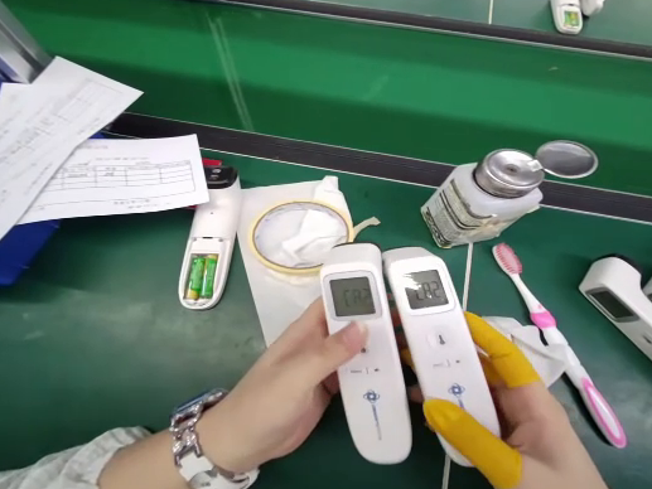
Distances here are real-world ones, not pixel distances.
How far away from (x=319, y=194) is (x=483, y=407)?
237mm

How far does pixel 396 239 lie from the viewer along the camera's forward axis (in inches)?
13.66

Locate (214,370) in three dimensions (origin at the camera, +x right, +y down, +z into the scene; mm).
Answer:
(-78, 116, 309)

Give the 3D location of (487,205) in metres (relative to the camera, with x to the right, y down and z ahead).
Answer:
(0.107, -0.035, 0.254)

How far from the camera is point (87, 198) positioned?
0.305 meters

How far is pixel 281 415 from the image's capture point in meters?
0.211

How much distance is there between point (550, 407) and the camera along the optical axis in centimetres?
21.3

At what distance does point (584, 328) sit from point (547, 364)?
0.189ft

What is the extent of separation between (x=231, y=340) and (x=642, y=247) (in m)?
0.366

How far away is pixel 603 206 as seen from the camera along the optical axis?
1.144 ft

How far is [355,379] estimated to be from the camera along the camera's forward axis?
236mm

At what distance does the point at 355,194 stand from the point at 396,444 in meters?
0.244

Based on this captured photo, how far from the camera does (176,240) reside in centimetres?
35.8

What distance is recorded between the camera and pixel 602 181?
1.268ft

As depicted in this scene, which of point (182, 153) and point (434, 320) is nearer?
point (434, 320)

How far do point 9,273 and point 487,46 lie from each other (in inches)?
24.46

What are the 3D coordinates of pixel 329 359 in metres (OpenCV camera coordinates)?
(0.003, 0.070, 0.203)

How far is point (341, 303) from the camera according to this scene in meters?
0.238

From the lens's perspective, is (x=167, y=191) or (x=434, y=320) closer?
(x=434, y=320)

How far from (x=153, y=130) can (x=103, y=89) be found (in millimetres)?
81
